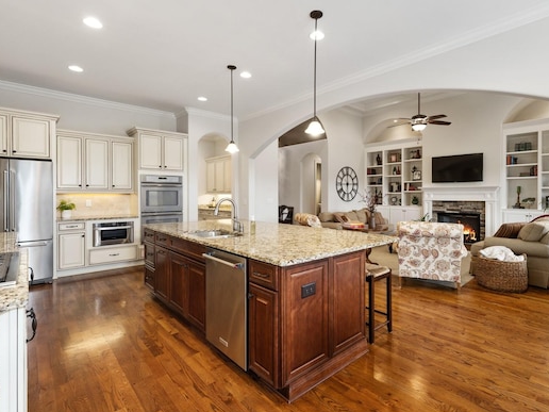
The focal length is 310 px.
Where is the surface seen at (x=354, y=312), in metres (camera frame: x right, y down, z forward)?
(0.64, 0.84, 2.44)

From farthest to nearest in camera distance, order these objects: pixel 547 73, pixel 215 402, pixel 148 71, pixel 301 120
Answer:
pixel 301 120 → pixel 148 71 → pixel 547 73 → pixel 215 402

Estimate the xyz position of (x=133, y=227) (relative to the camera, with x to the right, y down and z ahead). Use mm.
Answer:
(-2361, 357, 5521)

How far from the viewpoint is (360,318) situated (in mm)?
2501

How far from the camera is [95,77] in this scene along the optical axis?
451cm

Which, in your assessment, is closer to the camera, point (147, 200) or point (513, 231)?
point (513, 231)

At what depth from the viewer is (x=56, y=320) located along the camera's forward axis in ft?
11.1

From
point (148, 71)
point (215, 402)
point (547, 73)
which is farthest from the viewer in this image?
point (148, 71)

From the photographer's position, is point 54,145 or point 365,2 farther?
point 54,145

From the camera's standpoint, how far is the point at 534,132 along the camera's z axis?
6245 mm

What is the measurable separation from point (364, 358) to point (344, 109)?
754cm

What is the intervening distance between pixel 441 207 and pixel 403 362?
627cm

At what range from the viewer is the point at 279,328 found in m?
1.97

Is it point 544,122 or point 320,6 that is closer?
point 320,6

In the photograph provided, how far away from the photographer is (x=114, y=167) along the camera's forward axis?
18.2 feet

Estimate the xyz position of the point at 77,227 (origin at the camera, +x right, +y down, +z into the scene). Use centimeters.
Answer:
(-300, 32, 507)

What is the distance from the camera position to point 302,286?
2.05 m

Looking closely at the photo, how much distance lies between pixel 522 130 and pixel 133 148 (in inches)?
308

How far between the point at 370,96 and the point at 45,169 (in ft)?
15.3

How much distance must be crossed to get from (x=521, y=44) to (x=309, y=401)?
346 centimetres

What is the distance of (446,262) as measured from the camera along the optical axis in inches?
152

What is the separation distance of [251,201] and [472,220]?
525cm

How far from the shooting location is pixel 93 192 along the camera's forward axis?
5400mm
